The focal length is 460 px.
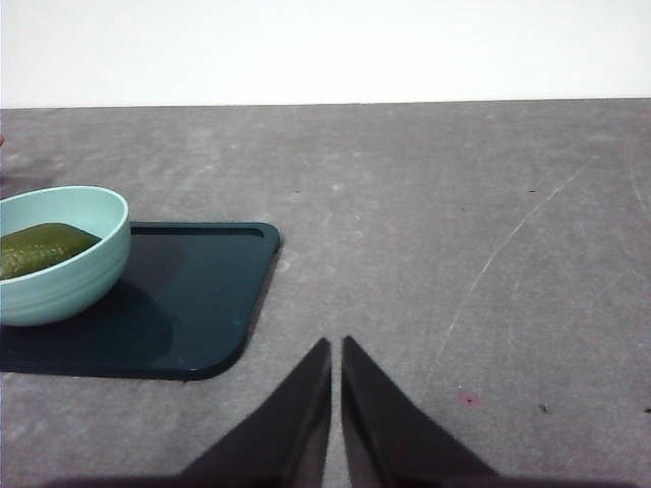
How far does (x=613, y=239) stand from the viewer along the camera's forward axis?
35.8 centimetres

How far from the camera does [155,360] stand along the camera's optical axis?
0.890 ft

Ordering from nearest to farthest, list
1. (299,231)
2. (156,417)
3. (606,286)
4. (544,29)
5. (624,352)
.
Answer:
(156,417) < (624,352) < (606,286) < (299,231) < (544,29)

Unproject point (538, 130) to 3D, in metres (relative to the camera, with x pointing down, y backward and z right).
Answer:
(-0.136, -0.557, 0.248)

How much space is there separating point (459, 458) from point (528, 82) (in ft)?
2.213

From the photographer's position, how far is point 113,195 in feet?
1.072

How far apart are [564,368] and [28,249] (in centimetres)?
32.6

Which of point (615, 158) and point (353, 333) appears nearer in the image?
point (353, 333)

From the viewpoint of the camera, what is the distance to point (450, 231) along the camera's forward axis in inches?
14.97

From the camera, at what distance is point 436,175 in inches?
18.41

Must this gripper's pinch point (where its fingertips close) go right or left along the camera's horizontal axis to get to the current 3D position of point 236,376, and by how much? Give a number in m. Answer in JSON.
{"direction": "left", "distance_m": 0.057}

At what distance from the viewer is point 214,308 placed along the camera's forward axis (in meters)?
0.309

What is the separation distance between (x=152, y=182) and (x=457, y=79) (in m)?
0.434

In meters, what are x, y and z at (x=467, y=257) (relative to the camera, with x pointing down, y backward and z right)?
(0.011, -0.349, 0.102)

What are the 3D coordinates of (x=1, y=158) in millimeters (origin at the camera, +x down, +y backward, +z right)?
(-105, -567, -409)

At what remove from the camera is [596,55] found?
614mm

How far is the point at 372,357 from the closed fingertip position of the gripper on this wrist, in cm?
15.5

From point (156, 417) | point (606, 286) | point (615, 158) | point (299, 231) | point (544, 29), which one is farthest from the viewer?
point (544, 29)

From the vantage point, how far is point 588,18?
591 mm

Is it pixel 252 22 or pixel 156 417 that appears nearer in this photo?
pixel 156 417

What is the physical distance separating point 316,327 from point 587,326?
0.167 metres

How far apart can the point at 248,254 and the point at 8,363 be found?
166mm

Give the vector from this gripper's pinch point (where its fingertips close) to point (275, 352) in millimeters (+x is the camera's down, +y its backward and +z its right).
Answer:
(37, -156, -36)

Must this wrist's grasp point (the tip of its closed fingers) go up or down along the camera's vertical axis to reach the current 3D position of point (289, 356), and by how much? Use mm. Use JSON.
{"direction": "down", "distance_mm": 39}

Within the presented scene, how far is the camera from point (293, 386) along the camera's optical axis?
0.094 metres

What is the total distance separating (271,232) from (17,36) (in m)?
0.584
